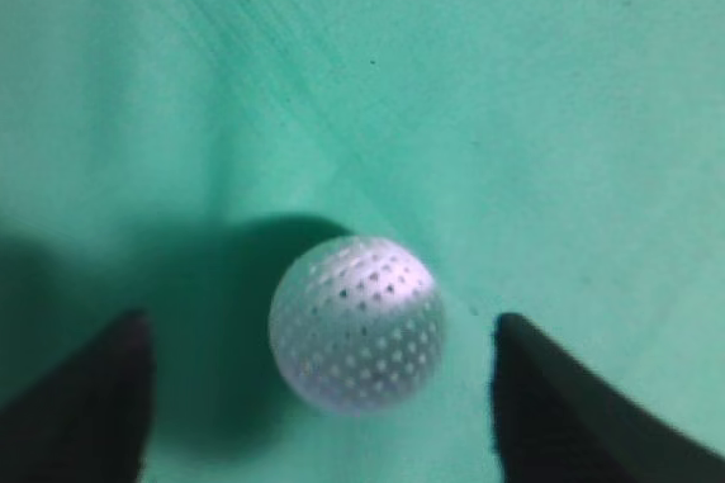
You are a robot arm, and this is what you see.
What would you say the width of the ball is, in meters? 0.041
